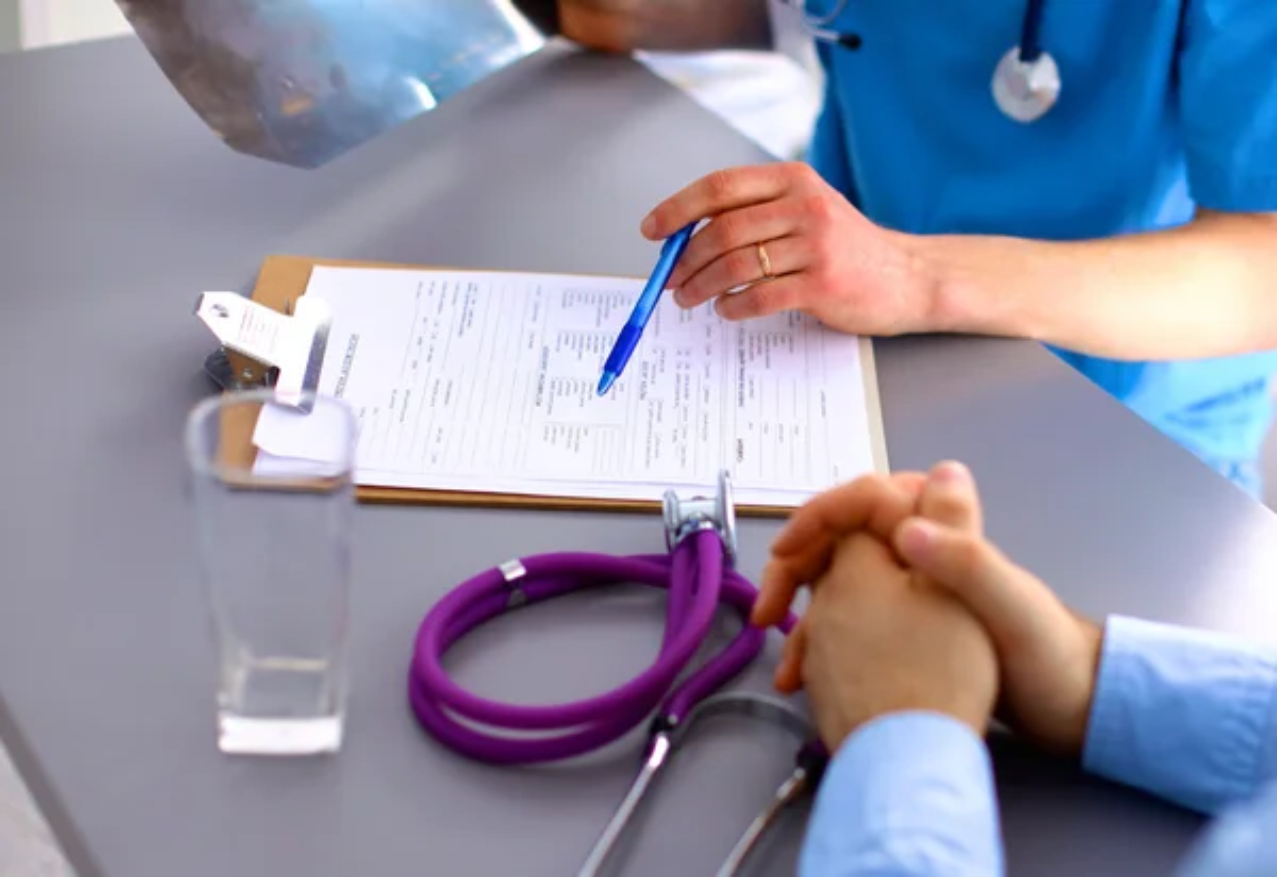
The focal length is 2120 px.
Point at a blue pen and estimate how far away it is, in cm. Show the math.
Location: (643, 307)
Edges: (599, 394), (692, 224)
Apparent span = sqrt((692 - 599)**2 + (394 - 224)**2) = 194 px
Physical span ~ 8.9 cm
Distance = focal length * physical span / apparent span = 2120 * 8.9 / 194 = 97.3 cm
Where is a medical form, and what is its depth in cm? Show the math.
Location: (545, 407)
Edges: (324, 365), (869, 420)
Apparent span = sqrt((869 - 324)**2 + (420 - 365)**2) = 548 px
Physical span ~ 24.9 cm
Distance = focal length * physical span / apparent span = 2120 * 24.9 / 548 = 96.3 cm
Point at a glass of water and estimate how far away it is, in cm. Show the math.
Location: (275, 565)
Edges: (267, 390), (284, 752)
Apparent span = sqrt((284 - 267)**2 + (752 - 390)**2) = 362 px
Physical span ~ 13.3 cm
Distance = focal length * physical span / apparent span = 2120 * 13.3 / 362 = 77.9 cm
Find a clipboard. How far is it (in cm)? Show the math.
Location: (288, 301)
Edges: (211, 358), (888, 467)
Apparent span = sqrt((888 - 211)**2 + (467 - 358)**2) = 686 px
Physical span ~ 32.8 cm
Distance = focal length * physical span / apparent span = 2120 * 32.8 / 686 = 101.4 cm
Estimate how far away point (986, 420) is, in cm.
96.8
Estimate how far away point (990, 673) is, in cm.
79.4
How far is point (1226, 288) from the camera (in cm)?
106.7
